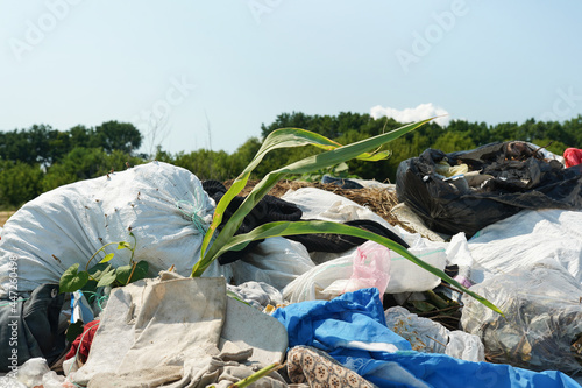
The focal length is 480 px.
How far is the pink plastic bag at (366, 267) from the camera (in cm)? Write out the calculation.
Edges: (371, 241), (356, 290)
Actual size: about 25.7 cm
Apparent size = sqrt((371 - 356)^2 + (290 - 241)^2) = 51 px
Distance = focal length * actual size / apparent size = 480 * 25.7 / 51 = 241.9 cm
